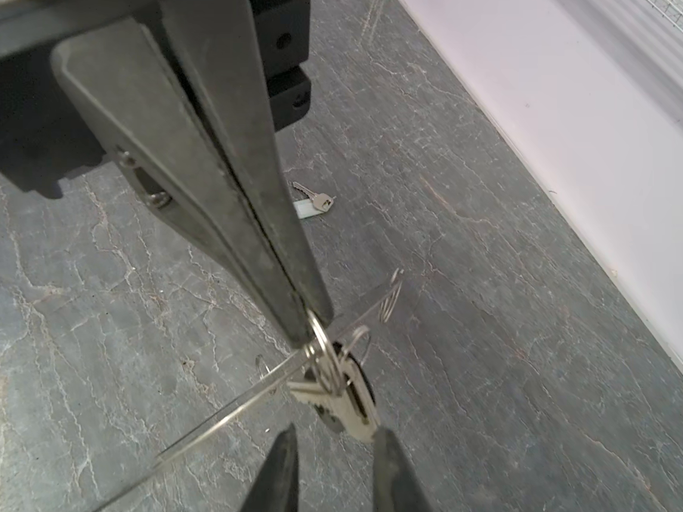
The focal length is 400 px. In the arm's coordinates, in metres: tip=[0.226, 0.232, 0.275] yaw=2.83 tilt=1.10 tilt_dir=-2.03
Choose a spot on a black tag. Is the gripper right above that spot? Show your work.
Black tag: at (363, 387)
Where the gripper would land: (234, 503)
Gap right in the picture ≈ 0.007 m
Gap up in the picture ≈ 0.014 m
Picture right, in the arm's axes = (cos(yaw), sin(yaw)) = (cos(2.83), sin(2.83)) = (-0.952, 0.307)
Picture up, in the arm's axes = (-sin(yaw), cos(yaw)) = (-0.307, -0.952)
Move = gap right × picture right + gap up × picture up = 0.007 × (-0.952, 0.307) + 0.014 × (-0.307, -0.952) = (-0.011, -0.011) m
New position = tip + move = (0.226, 0.232) + (-0.011, -0.011) = (0.215, 0.221) m
Distance to move = √((-0.011)² + (-0.011)²) = 0.016 m
Lined up (within 0.02 m)? 0.016 < 0.02, so yes
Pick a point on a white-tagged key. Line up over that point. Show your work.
White-tagged key: at (318, 202)
Where the gripper would land: (234, 503)
Gap right in the picture ≈ 0.060 m
Gap up in the picture ≈ 0.278 m
Picture right, in the arm's axes = (cos(yaw), sin(yaw)) = (cos(2.83), sin(2.83)) = (-0.952, 0.307)
Picture up, in the arm's axes = (-sin(yaw), cos(yaw)) = (-0.307, -0.952)
Move = gap right × picture right + gap up × picture up = 0.060 × (-0.952, 0.307) + 0.278 × (-0.307, -0.952) = (-0.142, -0.246) m
New position = tip + move = (0.226, 0.232) + (-0.142, -0.246) = (0.084, -0.014) m
Distance to move = √((-0.142)² + (-0.246)²) = 0.284 m
Lined up to begin with (within 0.02 m)? 0.284 ≥ 0.02, so no
